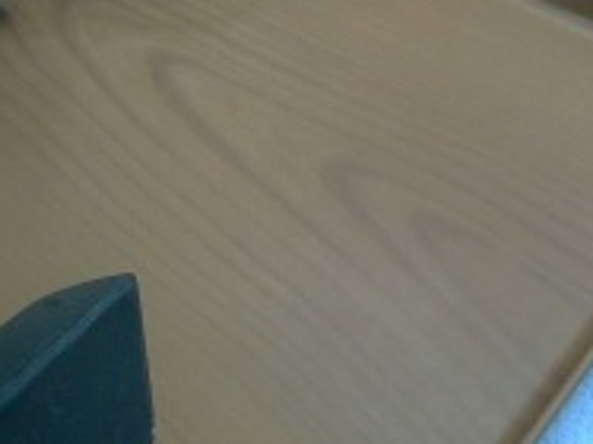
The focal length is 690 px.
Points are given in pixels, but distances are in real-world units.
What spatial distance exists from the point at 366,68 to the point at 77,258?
127 mm

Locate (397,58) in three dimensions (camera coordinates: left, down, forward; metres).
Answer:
(-0.041, -0.064, 0.273)

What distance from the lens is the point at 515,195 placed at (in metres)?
0.224

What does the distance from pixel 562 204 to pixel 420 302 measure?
60 mm

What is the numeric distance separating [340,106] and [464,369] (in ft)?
0.380

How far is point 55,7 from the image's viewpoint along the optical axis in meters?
0.332

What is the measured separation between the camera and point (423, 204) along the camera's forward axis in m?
0.229

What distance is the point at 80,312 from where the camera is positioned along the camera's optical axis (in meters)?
0.083

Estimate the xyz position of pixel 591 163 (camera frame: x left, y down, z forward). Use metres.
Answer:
(-0.102, -0.021, 0.226)

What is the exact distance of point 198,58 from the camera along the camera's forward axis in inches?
11.59

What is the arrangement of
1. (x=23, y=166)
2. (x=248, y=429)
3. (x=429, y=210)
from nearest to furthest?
(x=248, y=429) < (x=429, y=210) < (x=23, y=166)

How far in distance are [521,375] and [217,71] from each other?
0.172 meters

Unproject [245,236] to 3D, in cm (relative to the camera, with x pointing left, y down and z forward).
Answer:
(1.6, 0.5, 23.6)

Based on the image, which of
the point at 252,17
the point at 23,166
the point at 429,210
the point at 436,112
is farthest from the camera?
the point at 252,17

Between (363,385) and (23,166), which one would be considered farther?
(23,166)

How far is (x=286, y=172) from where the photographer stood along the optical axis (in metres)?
0.249

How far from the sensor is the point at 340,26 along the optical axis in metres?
0.291

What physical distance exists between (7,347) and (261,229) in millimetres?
160

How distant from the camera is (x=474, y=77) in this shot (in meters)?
0.260

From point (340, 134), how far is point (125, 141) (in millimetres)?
82

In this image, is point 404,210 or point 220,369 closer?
point 220,369

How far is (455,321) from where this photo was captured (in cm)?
20.2

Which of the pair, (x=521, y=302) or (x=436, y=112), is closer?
(x=521, y=302)
